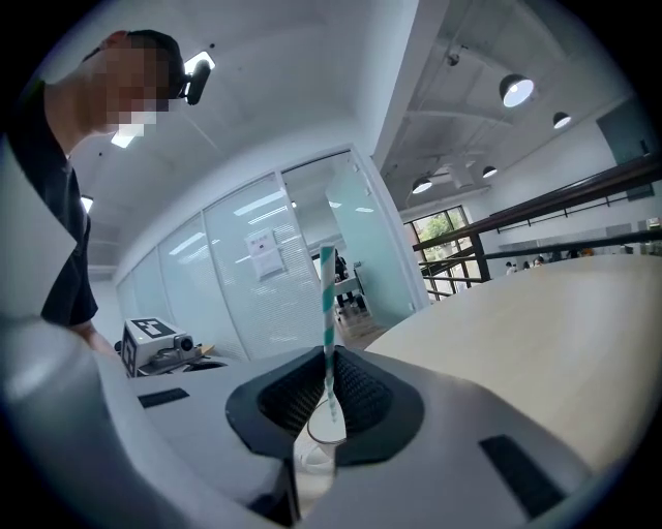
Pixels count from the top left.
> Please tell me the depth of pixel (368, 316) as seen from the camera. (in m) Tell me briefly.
Around 2.93 meters.
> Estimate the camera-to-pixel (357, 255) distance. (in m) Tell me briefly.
Depth: 2.38 meters.
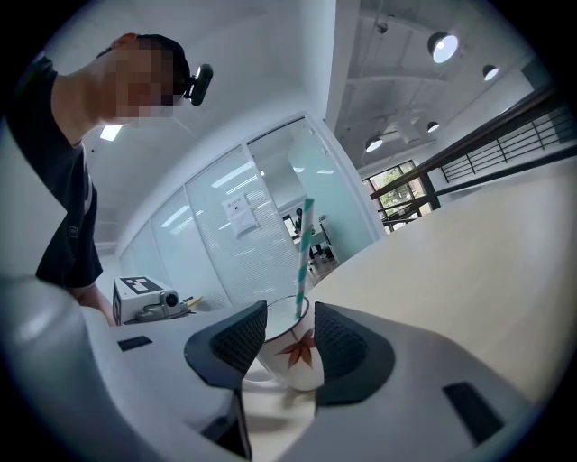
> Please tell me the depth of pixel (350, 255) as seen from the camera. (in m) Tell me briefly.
Around 2.06 meters.
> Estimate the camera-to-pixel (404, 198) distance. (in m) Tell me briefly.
Depth: 4.73 meters.
